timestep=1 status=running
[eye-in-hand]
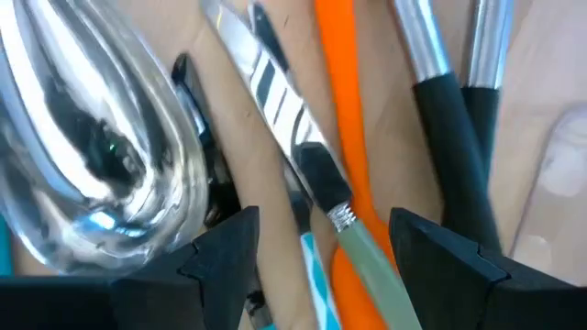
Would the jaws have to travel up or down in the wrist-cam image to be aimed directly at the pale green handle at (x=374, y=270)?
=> Down.
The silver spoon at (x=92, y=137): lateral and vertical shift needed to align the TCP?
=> Left 0.091 m / up 0.027 m.
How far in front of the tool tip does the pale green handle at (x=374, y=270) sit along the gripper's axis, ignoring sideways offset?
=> 0.016 m.
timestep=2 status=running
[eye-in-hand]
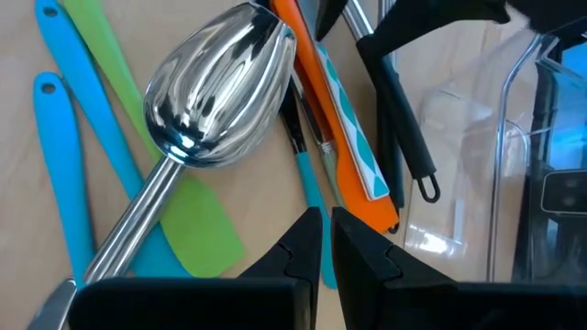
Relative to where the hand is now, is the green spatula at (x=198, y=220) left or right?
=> Left.
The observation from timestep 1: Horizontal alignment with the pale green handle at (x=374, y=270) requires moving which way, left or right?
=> Right.
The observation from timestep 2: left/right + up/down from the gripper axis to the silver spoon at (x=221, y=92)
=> Left 0.051 m / up 0.039 m.
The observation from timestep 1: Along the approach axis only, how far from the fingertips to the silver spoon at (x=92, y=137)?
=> 0.017 m.
